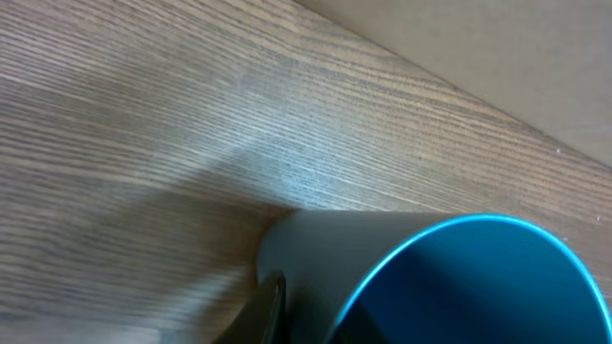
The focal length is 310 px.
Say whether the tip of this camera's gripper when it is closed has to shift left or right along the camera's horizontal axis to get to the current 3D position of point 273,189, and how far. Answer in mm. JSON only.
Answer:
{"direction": "left", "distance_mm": 25}

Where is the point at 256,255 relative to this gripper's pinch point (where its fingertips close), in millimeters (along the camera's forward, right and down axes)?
(125, -35, 25)

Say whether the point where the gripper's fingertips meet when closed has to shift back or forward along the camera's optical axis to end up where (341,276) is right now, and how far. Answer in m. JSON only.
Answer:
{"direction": "back", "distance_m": 0.024}

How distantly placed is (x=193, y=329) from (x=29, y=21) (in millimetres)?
215

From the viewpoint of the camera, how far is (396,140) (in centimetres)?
27.1

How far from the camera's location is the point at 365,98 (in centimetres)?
26.2

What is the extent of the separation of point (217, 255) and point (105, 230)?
0.232 ft

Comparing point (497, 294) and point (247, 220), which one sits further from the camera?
point (247, 220)

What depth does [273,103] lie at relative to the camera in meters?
0.233

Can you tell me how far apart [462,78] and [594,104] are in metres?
0.109

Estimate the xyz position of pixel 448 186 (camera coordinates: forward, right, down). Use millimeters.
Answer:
(290, 132, 13)

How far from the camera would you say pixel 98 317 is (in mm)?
188

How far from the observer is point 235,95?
0.223 meters

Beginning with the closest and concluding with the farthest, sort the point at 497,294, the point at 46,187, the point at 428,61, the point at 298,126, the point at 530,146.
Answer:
the point at 497,294 < the point at 46,187 < the point at 298,126 < the point at 428,61 < the point at 530,146

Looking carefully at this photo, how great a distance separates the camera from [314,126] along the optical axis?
244mm

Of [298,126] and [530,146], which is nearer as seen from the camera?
[298,126]

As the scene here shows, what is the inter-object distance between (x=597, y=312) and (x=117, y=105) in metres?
0.245

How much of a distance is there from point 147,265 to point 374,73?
8.91 inches

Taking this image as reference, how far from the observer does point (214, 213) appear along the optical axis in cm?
21.5

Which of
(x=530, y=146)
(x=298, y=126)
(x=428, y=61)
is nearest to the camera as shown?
(x=298, y=126)

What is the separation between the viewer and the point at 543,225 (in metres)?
0.338

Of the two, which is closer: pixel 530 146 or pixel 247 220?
pixel 247 220

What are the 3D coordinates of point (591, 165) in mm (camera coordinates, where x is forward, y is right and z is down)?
(371, 344, -9)

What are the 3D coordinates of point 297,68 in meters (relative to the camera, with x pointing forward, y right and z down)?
(0.241, -0.007, -0.081)

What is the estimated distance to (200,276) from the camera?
21.0cm

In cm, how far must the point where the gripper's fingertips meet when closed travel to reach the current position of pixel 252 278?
14.0

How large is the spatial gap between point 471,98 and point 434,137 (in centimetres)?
6.3
